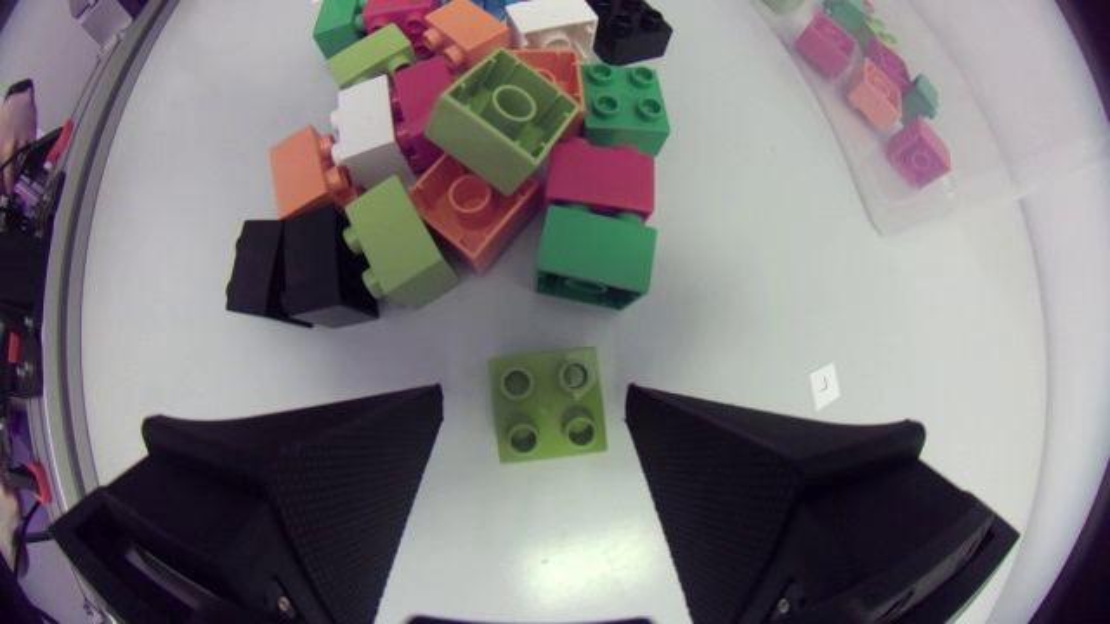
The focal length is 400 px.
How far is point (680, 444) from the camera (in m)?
0.079
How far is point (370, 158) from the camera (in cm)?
11.5
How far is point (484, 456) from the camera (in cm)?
12.4
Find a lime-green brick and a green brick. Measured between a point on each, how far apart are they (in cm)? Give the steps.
Lime-green brick: at (410, 276), depth ≈ 10.3 cm
Green brick: at (545, 383), depth ≈ 10.9 cm
Difference across the image ≈ 4.7 cm
Depth difference = 10.9 - 10.3 = 0.6 cm
Straight-line distance = √(difference across the image² + depth difference²) = √(4.7² + 0.6²) = 4.7 cm
